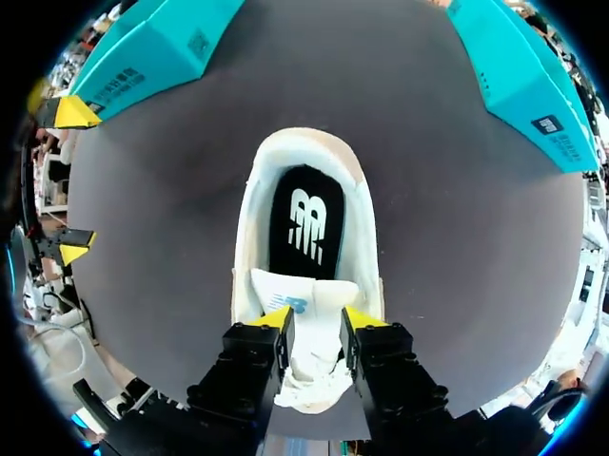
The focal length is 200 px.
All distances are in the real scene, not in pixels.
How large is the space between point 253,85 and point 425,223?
0.255 m

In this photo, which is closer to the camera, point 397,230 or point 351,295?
point 351,295

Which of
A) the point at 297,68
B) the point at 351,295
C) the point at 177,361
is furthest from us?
the point at 177,361

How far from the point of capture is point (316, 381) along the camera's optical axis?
0.117 metres

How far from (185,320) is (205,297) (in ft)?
0.215

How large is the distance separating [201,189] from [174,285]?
136mm

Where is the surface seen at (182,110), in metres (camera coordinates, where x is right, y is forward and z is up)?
(-0.184, 0.185, 0.167)

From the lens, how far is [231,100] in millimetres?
184

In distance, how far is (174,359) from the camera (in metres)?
0.234

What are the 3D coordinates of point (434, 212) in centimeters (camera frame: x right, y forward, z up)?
(12.8, 19.5, 2.4)

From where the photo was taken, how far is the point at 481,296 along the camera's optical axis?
0.205 meters

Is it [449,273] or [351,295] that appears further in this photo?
[449,273]

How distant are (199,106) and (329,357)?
0.302 m

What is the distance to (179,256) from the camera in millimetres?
208

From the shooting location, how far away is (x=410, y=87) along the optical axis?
0.177 meters

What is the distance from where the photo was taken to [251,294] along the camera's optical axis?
115mm

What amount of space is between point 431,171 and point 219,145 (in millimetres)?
240

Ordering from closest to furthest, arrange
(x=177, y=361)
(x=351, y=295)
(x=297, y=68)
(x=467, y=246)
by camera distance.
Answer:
(x=351, y=295)
(x=297, y=68)
(x=467, y=246)
(x=177, y=361)

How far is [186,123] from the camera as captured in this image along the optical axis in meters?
0.188

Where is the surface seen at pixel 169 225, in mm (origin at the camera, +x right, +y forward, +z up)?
(-189, 204, 10)

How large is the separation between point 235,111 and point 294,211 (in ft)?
0.492

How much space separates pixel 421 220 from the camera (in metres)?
0.196

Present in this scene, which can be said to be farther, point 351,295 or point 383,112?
point 383,112
